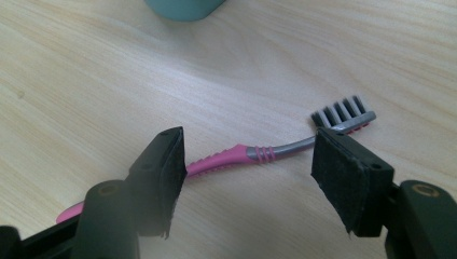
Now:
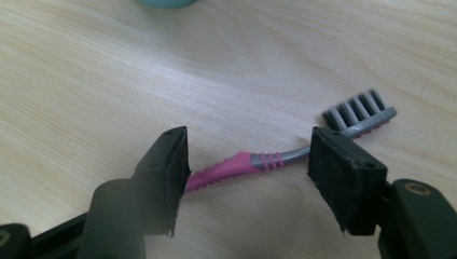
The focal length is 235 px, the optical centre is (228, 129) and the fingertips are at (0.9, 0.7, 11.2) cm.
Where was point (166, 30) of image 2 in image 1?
[181, 40]
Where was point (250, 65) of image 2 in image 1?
[251, 71]
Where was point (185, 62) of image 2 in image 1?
[196, 67]
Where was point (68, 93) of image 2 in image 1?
[95, 90]
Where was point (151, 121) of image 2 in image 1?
[164, 116]
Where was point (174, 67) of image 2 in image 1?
[185, 71]
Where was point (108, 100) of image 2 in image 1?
[128, 97]
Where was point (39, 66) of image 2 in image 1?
[72, 66]
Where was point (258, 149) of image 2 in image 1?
[254, 143]
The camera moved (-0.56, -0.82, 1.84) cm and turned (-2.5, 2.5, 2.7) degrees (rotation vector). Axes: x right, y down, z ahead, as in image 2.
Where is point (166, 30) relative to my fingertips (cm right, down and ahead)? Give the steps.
Match in image 1: (181, 40)
Lens distortion: small
With the camera's turn undone = (181, 40) rotated by (2.5, -2.5, -2.7) degrees = (165, 30)
Shift in x = 165 - 166 = -1 px, too small to triangulate
Estimated depth: about 13.6 cm
Right of the camera = (x - centre x) * depth / focal length = (166 - 228) * 13.6 / 235 = -3.6 cm
Down from the camera = (y - centre y) * depth / focal length = (30 - 129) * 13.6 / 235 = -5.7 cm
From the fingertips = (right, down, depth) - fingertips = (-3.6, -5.7, 13.6) - (0.9, 0.7, 11.2) = (-4.5, -6.4, 2.4) cm
Between the fingers? no
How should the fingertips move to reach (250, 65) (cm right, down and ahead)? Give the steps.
Match in image 1: (251, 71)
Lens distortion: small
With the camera's turn undone = (251, 71) rotated by (2.5, -2.5, -2.7) degrees = (238, 59)
Shift in x = 238 - 250 = -12 px
Pixels from centre = 238 - 228 = 10 px
Depth = (focal length * move right - pixels from centre * move ahead) / shift = (235 * (-0.56) - 10 * 1.84) / (-12) = (-131.6 - 18.4) / (-12) = -150 / (-12) = 12.5 cm
Right of the camera = (x - centre x) * depth / focal length = (250 - 228) * 12.5 / 235 = 1.2 cm
Down from the camera = (y - centre y) * depth / focal length = (65 - 129) * 12.5 / 235 = -3.4 cm
From the fingertips = (right, down, depth) - fingertips = (1.2, -3.4, 12.5) - (0.9, 0.7, 11.2) = (0.3, -4.1, 1.3) cm
Between the fingers? no
